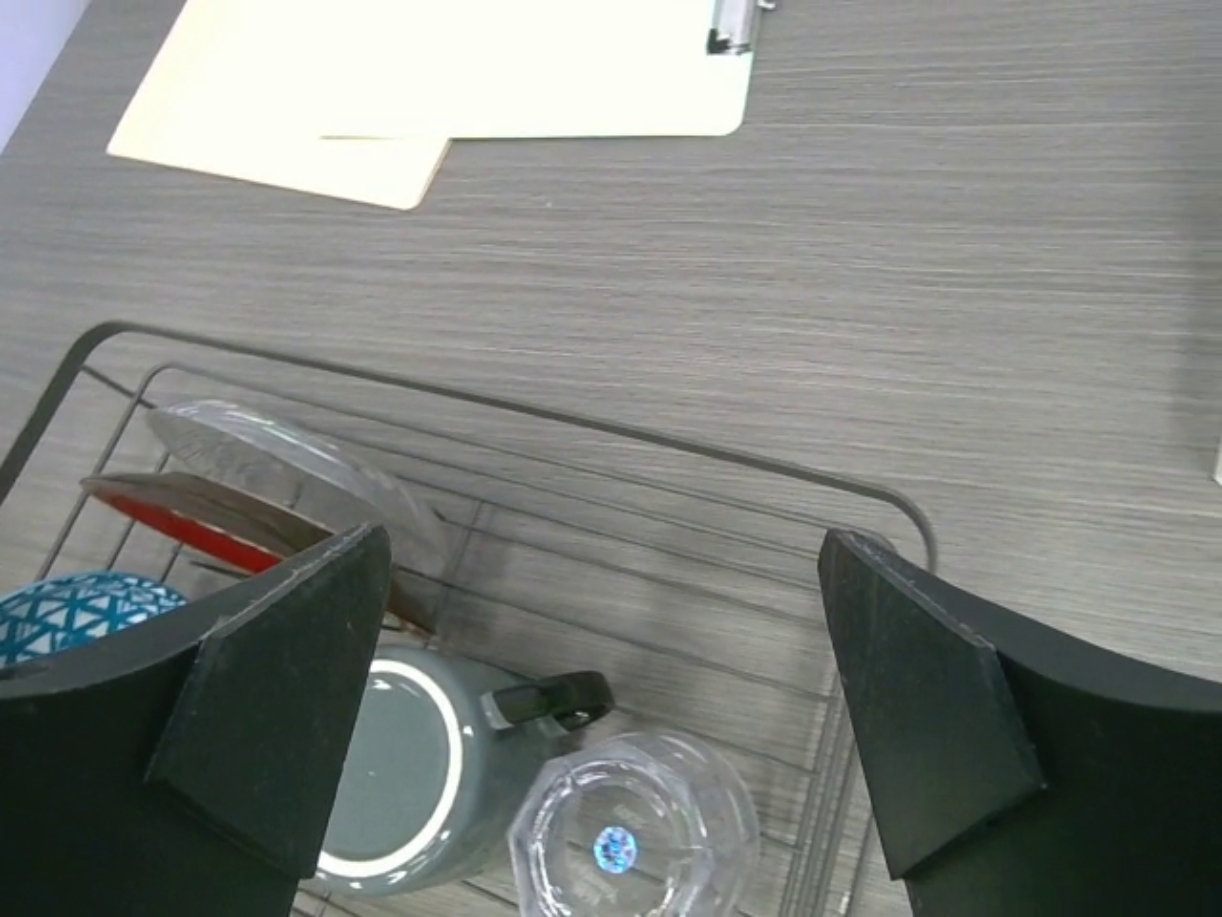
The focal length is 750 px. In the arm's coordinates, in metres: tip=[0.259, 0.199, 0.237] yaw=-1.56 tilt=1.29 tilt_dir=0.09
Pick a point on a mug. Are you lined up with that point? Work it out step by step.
Mug: pixel (455, 734)
Spot straight below the gripper: (726, 674)
Error right in the picture ≈ -0.081 m
Error up in the picture ≈ -0.030 m
Picture right, in the arm's axes = (cos(yaw), sin(yaw)) = (cos(-1.56), sin(-1.56)) = (0.011, -1.000)
Picture up, in the arm's axes = (-sin(yaw), cos(yaw)) = (1.000, 0.011)
Move = error right * picture right + error up * picture up = -0.081 * (0.011, -1.000) + (-0.030) * (1.000, 0.011) = (-0.031, 0.081) m
Goal = tip + move = (0.259, 0.199) + (-0.031, 0.081) = (0.228, 0.280) m
Distance to move = sqrt((-0.031)^2 + 0.081^2) = 0.087 m
Lined up (within 0.02 m)? 0.087 >= 0.02, so no
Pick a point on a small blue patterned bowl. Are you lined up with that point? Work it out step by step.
Small blue patterned bowl: pixel (62, 612)
Spot straight below the gripper: (726, 674)
Error right in the picture ≈ -0.264 m
Error up in the picture ≈ 0.018 m
Picture right, in the arm's axes = (cos(yaw), sin(yaw)) = (cos(-1.56), sin(-1.56)) = (0.011, -1.000)
Picture up, in the arm's axes = (-sin(yaw), cos(yaw)) = (1.000, 0.011)
Move = error right * picture right + error up * picture up = -0.264 * (0.011, -1.000) + 0.018 * (1.000, 0.011) = (0.015, 0.264) m
Goal = tip + move = (0.259, 0.199) + (0.015, 0.264) = (0.274, 0.463) m
Distance to move = sqrt(0.015^2 + 0.264^2) = 0.264 m
Lined up (within 0.02 m)? 0.264 >= 0.02, so no
